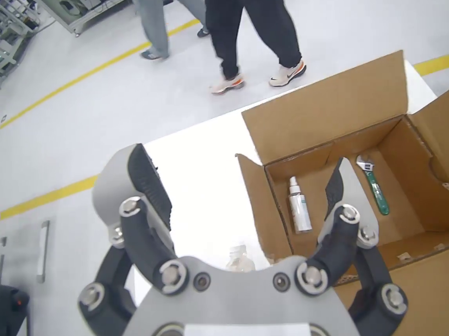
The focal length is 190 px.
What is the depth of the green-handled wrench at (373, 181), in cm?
42.3
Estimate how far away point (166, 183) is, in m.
0.586
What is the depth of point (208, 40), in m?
1.662
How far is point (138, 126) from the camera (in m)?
1.506
